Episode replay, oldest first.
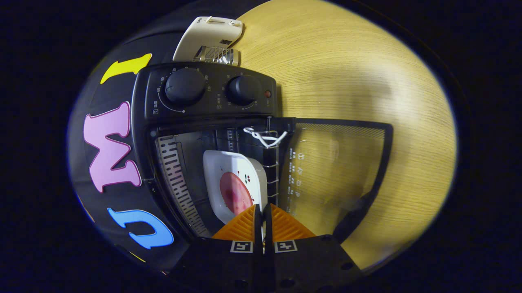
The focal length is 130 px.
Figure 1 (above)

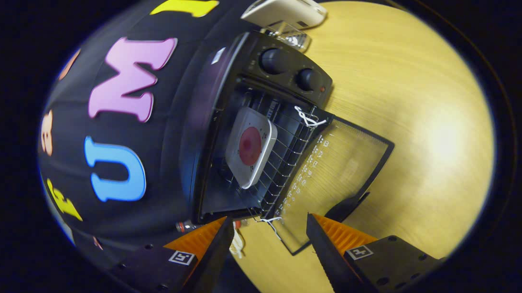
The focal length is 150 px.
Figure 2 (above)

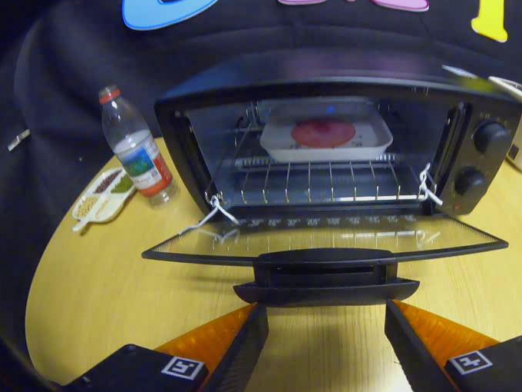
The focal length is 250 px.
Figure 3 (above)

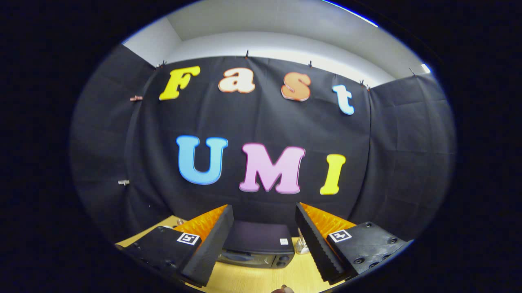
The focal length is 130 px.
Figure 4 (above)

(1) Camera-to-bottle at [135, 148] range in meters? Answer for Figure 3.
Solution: 0.30
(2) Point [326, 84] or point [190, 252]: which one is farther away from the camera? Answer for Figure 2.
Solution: point [326, 84]
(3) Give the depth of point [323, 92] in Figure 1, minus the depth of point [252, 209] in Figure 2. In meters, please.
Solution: -0.16
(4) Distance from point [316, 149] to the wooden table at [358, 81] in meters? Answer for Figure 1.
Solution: 0.12
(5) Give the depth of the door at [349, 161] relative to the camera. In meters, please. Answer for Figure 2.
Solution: 0.21
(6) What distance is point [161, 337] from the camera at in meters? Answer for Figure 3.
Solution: 0.21
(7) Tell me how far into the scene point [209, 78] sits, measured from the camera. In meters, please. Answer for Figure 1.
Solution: 0.11
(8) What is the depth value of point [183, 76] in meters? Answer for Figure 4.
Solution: 0.69
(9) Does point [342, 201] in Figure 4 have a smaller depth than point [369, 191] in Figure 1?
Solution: no
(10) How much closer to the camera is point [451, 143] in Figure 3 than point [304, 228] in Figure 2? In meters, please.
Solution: 0.07
